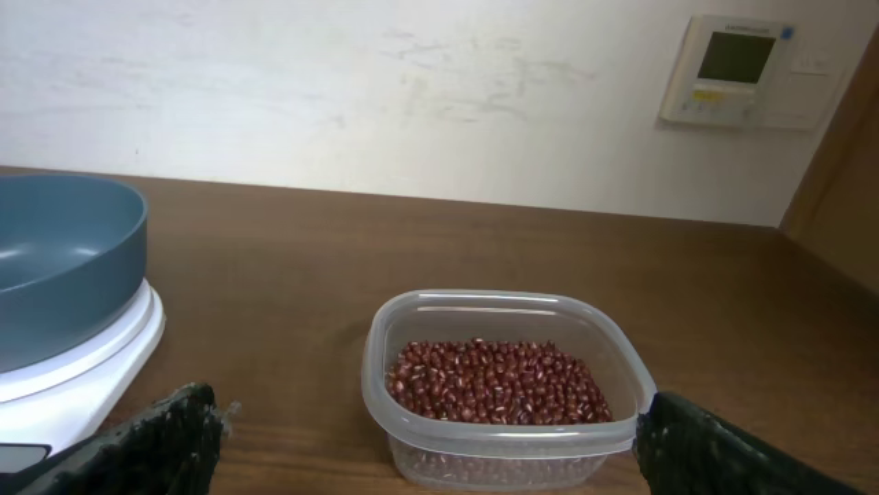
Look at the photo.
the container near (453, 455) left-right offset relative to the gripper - 0.9 centimeters to the right
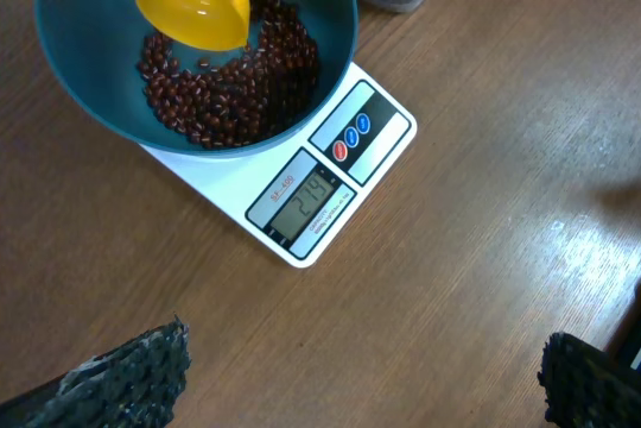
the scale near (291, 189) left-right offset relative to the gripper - 6.0 centimeters to the left
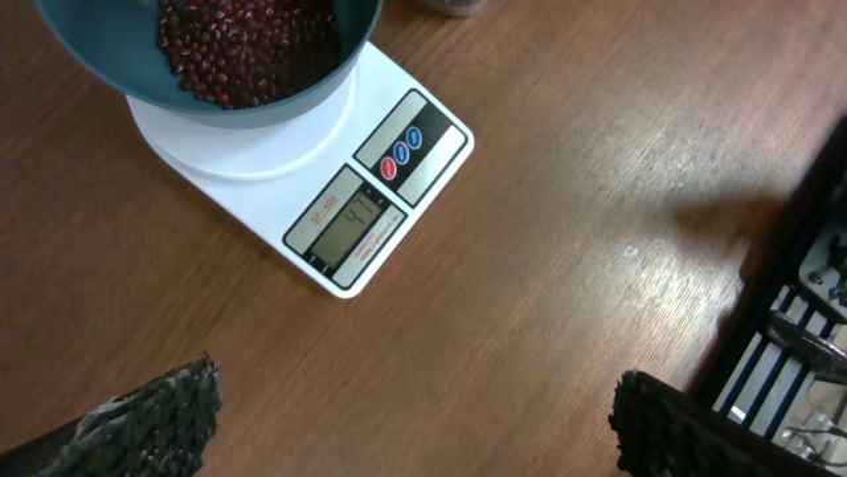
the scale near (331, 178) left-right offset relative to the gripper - 6.2 centimeters to the left
